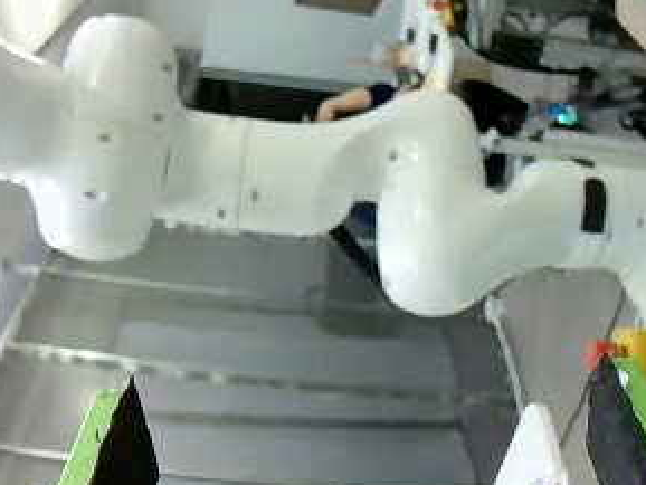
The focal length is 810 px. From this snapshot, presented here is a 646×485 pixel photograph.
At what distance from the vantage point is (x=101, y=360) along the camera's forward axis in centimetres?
348.8

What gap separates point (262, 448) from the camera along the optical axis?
3508 millimetres

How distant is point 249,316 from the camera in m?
4.048

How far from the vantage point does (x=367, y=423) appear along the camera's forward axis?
3727 millimetres

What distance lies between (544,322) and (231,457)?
1.493 meters

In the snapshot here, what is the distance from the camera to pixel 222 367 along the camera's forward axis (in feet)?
12.292

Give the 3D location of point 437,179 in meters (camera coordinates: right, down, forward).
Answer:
(0.104, -0.057, 0.745)

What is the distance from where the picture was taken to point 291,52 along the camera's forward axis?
4.558 metres

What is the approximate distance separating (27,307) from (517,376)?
7.703 ft

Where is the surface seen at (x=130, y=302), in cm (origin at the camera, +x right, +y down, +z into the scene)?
(-92.5, 29.8, 387.6)

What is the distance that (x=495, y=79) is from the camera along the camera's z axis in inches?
96.50

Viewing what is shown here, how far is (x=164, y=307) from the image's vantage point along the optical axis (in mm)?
3921

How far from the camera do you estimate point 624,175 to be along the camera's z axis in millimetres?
803

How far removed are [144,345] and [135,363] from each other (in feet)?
0.414

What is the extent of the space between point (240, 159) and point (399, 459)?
3122 millimetres

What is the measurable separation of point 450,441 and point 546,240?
10.314 ft

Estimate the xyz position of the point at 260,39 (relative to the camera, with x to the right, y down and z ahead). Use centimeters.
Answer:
(-35.8, -114.6, 452.3)
